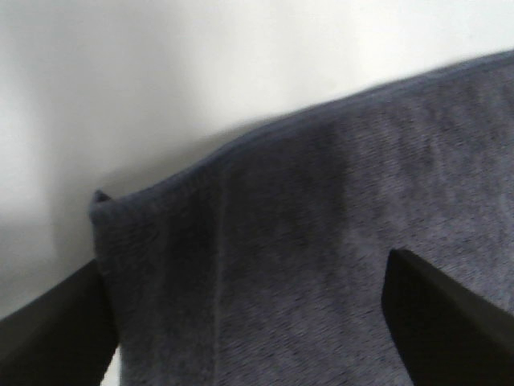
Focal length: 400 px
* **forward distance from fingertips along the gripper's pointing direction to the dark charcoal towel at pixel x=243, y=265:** 0.6 inches.
